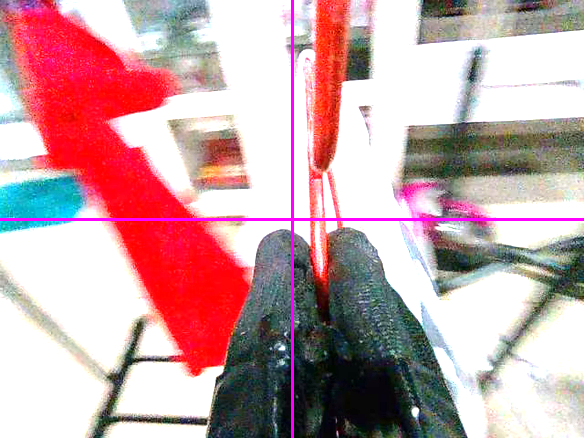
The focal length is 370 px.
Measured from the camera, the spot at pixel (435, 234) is 0.89 m away.
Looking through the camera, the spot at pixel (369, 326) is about 0.06 m away.
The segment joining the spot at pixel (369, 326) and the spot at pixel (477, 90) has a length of 0.86 m.
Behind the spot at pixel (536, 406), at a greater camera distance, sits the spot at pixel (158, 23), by 0.11 m.
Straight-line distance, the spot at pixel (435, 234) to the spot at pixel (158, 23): 0.83 m.
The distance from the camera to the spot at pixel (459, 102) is 0.82 m.
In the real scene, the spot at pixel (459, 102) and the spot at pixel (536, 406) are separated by 0.65 m, point to point.
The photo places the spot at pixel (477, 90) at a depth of 0.79 m.
